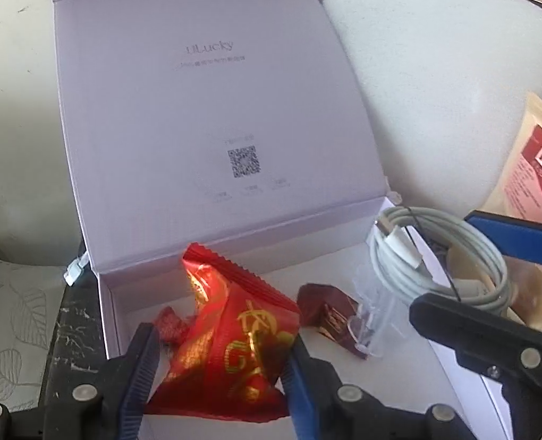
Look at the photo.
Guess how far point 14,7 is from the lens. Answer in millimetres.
The camera is 269 millimetres from point 14,7.

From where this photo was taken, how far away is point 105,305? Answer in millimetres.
174 millimetres or so.

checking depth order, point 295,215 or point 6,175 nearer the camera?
Point 295,215 is nearer the lens.

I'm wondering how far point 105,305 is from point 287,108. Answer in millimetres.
Looks like 181 millimetres.

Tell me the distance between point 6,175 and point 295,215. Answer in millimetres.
575 millimetres or so.

